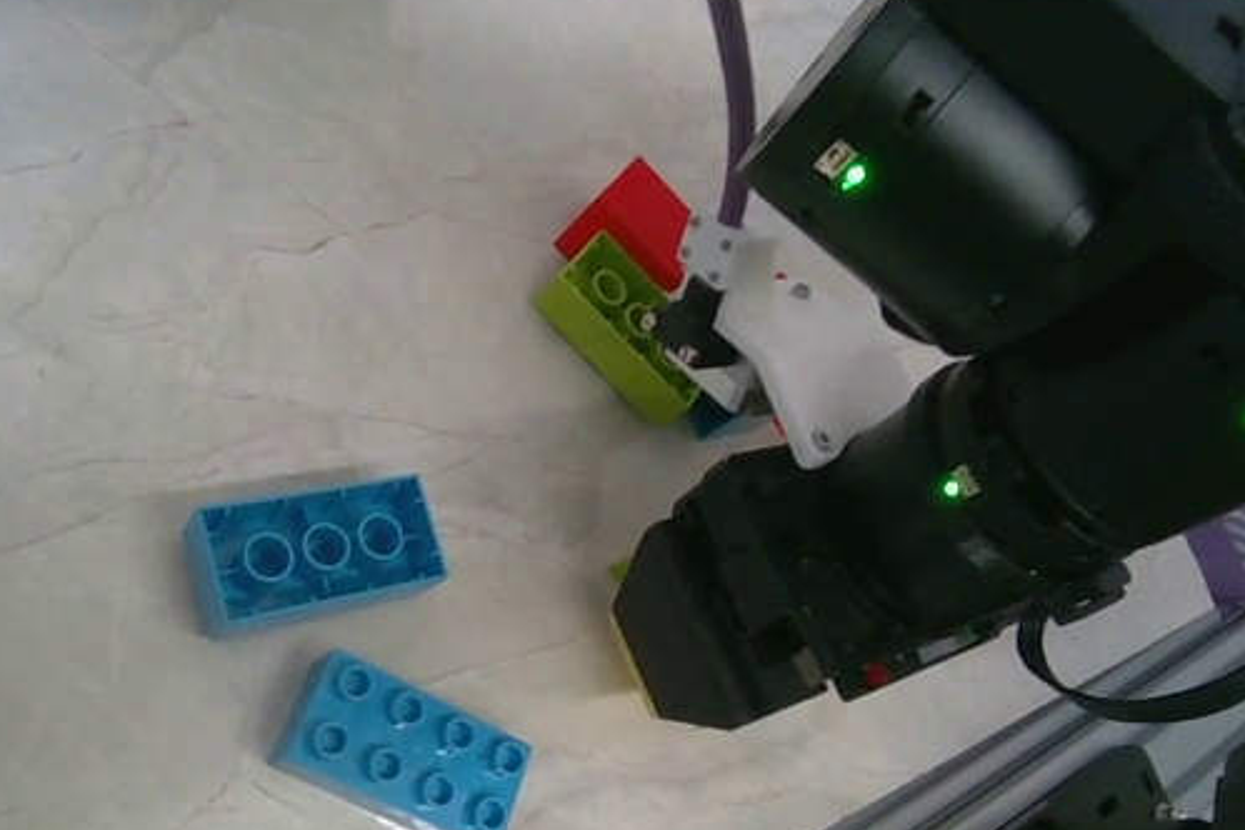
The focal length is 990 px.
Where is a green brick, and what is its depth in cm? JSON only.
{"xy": [601, 298], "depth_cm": 33.5}
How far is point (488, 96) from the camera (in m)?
0.37
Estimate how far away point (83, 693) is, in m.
0.24
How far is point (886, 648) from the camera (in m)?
0.25
